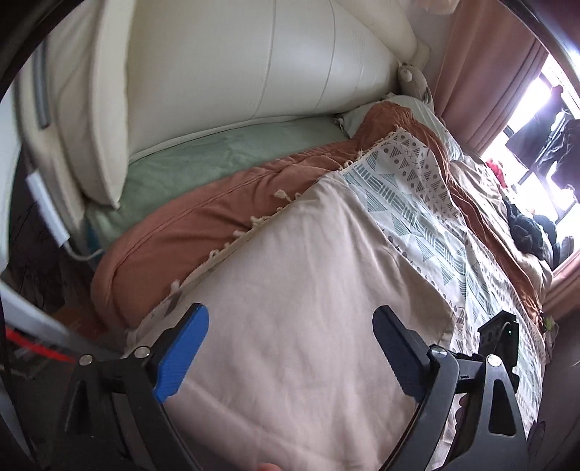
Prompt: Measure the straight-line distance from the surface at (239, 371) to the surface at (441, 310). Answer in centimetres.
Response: 27 centimetres.

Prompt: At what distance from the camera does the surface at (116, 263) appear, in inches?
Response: 7 inches.

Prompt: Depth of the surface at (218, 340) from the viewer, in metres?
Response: 0.14 metres.

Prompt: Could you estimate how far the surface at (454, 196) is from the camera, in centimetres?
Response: 64 centimetres.

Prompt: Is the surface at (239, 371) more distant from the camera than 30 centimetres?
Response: No.

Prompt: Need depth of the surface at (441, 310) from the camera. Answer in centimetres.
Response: 25 centimetres.

